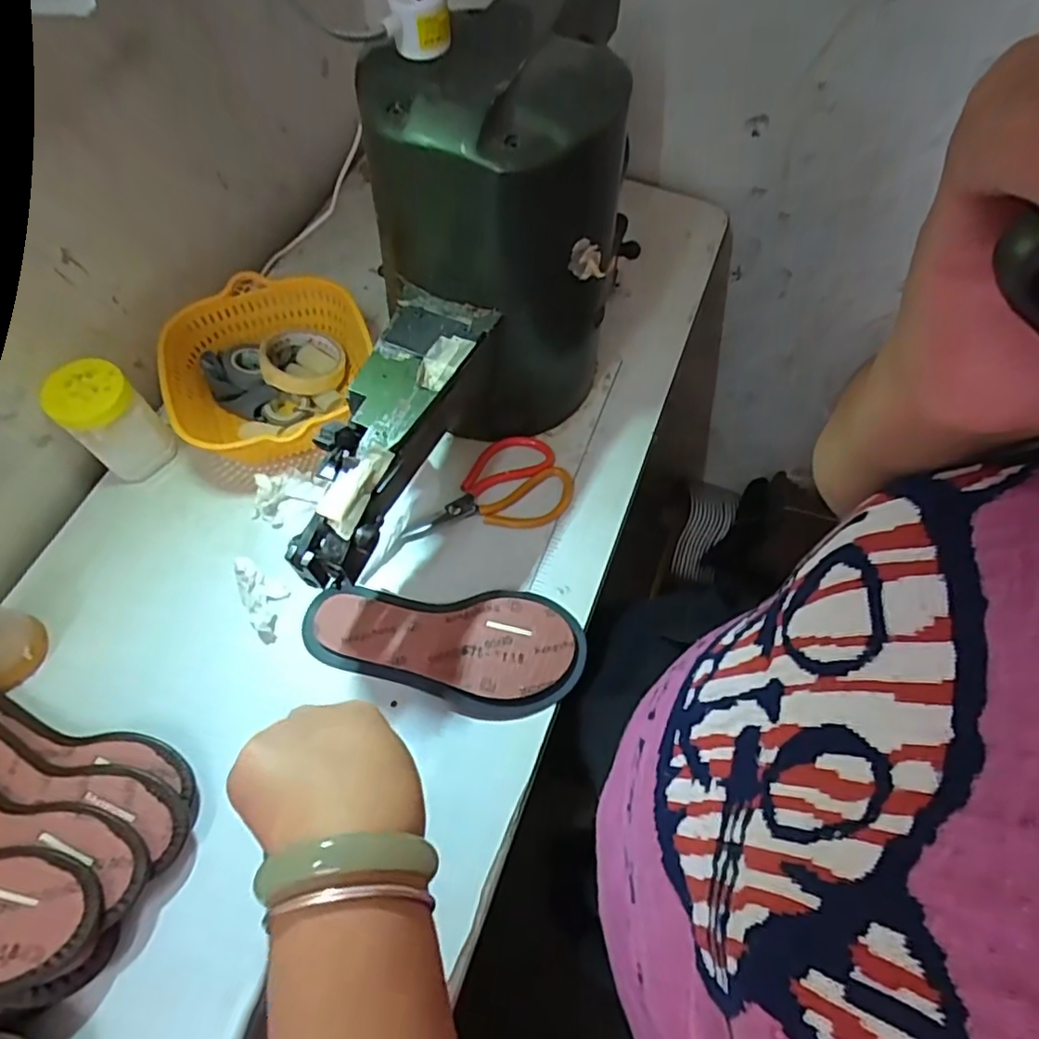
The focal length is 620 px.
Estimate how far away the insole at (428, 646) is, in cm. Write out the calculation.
Edge pixels: (306, 647), (587, 651)
True span across the view ≈ 25.9 cm
Span in the image = sqrt((587 - 306)^2 + (651 - 647)^2) = 281 px
Distance = focal length * true span / span in the image = 620 * 25.9 / 281 = 57.1 cm
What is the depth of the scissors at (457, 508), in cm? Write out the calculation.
Edge pixels: (374, 564), (571, 503)
True span across the view ≈ 21.3 cm
Span in the image = sqrt((571 - 374)^2 + (564 - 503)^2) = 206 px
Distance = focal length * true span / span in the image = 620 * 21.3 / 206 = 64.1 cm
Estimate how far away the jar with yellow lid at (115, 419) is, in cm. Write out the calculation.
Edge pixels: (57, 367), (159, 470)
True span across the view ≈ 14.4 cm
Span in the image = sqrt((159 - 57)^2 + (470 - 367)^2) = 145 px
Distance = focal length * true span / span in the image = 620 * 14.4 / 145 = 61.6 cm
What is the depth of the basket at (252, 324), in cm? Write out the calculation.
Edge pixels: (156, 350), (371, 350)
True span across the view ≈ 23.1 cm
Span in the image = 371 - 156 = 215 px
Distance = focal length * true span / span in the image = 620 * 23.1 / 215 = 66.6 cm
